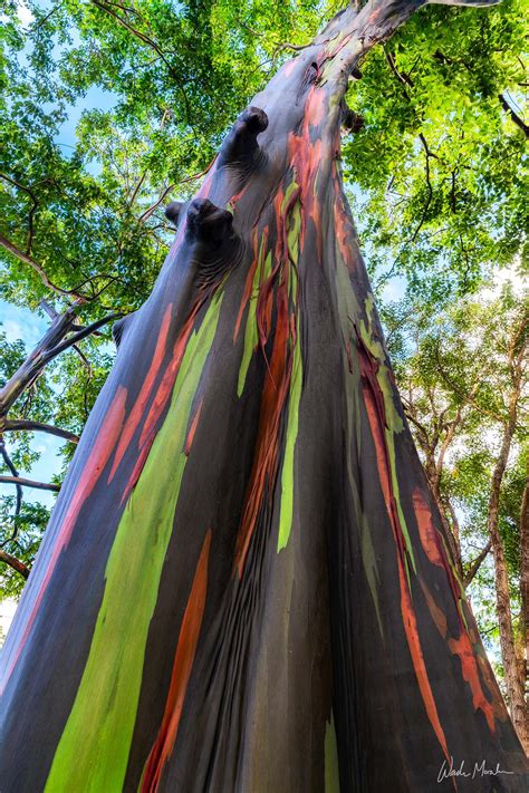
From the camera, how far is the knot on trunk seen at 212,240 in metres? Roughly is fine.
About 2.1 metres.

